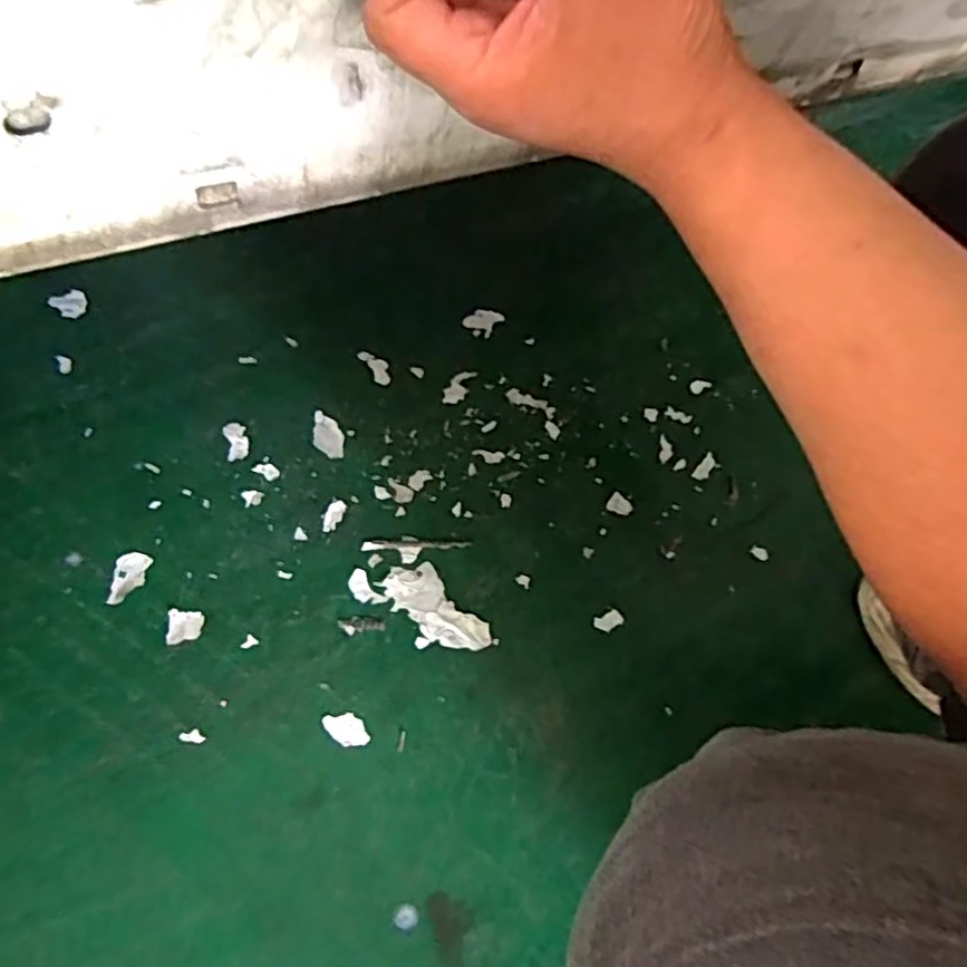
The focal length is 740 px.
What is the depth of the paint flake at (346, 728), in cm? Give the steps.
Opposite edges: (324, 730), (367, 730)
True size ≈ 3.5 cm
Size in the image = 367 − 324 = 43 px
Depth = focal length × true size / size in the image = 740 × 3.5 / 43 = 60.2 cm
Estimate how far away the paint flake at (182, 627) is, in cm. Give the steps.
Opposite edges: (166, 624), (204, 624)
True size ≈ 3.2 cm
Size in the image = 204 − 166 = 38 px
Depth = focal length × true size / size in the image = 740 × 3.2 / 38 = 62.3 cm
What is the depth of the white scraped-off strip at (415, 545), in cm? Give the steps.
Opposite edges: (361, 545), (469, 544)
True size ≈ 9.8 cm
Size in the image = √((469 − 361)² + (545 − 544)²) = 108 px
Depth = focal length × true size / size in the image = 740 × 9.8 / 108 = 67.1 cm
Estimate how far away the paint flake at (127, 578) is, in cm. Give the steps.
Opposite edges: (133, 551), (120, 604)
True size ≈ 4.7 cm
Size in the image = √((133 − 120)² + (604 − 551)²) = 55 px
Depth = focal length × true size / size in the image = 740 × 4.7 / 55 = 63.2 cm
